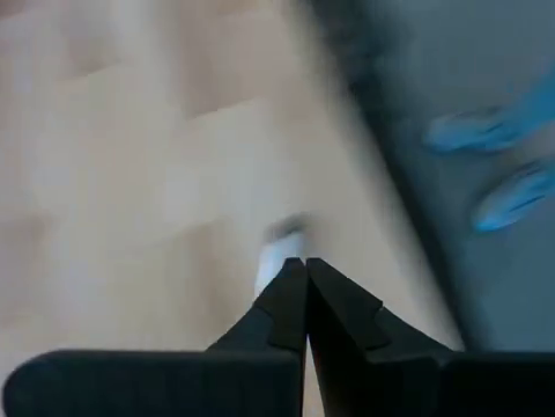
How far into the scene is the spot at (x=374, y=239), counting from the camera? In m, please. About 0.236 metres.
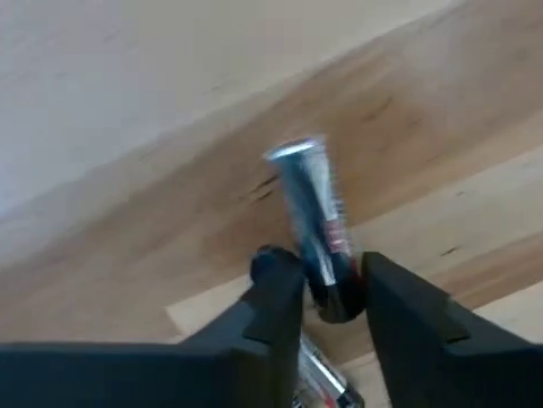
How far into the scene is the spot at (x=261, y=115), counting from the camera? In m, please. About 0.093 metres.
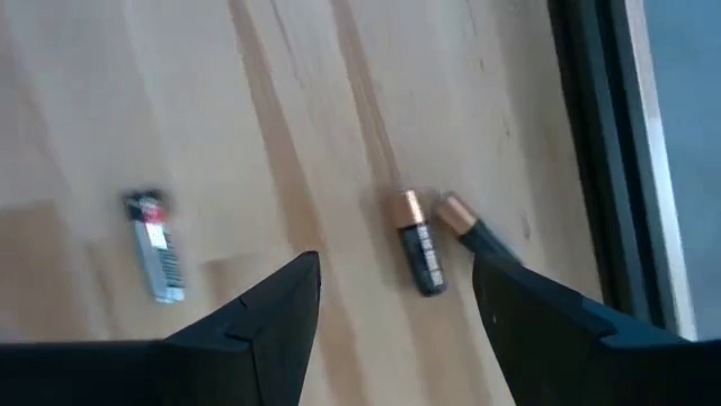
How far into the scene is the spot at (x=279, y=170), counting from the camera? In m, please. About 0.166 metres.
